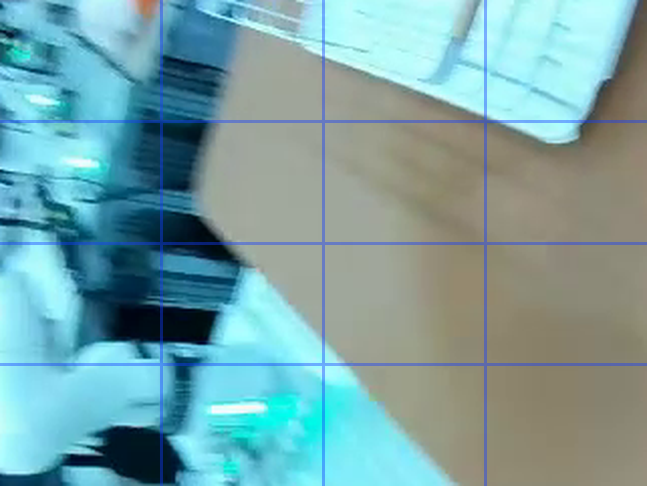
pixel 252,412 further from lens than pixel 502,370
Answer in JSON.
{"result": true}
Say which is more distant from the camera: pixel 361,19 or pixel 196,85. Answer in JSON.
{"result": "pixel 196,85"}
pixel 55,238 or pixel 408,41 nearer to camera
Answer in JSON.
{"result": "pixel 408,41"}
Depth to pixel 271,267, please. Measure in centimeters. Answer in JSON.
{"result_cm": 85.8}
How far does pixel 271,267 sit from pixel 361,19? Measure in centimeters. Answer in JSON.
{"result_cm": 30.3}
